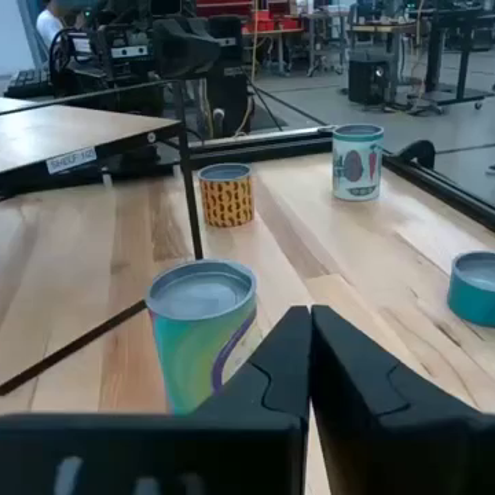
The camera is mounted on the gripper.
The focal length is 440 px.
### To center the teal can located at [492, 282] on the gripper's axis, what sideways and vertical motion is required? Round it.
Right 17 centimeters; down 9 centimeters

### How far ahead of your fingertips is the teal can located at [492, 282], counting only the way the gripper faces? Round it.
About 23 centimeters

